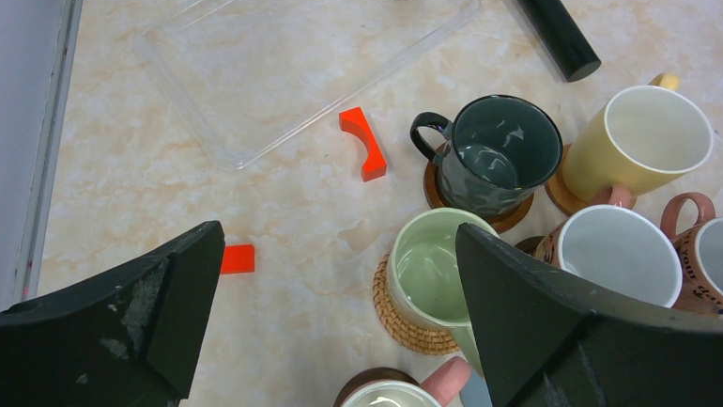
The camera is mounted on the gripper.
- Judging by the image, how wide do you think the dark green cup seen at (499, 158) is?
- 107 mm.
- The dark green cup seen at (499, 158) or the brown coaster seen at (430, 341): which one is nearer the camera?
- The brown coaster.
- Quick one: depth of the pale green cup seen at (422, 275)?
- 376 mm.
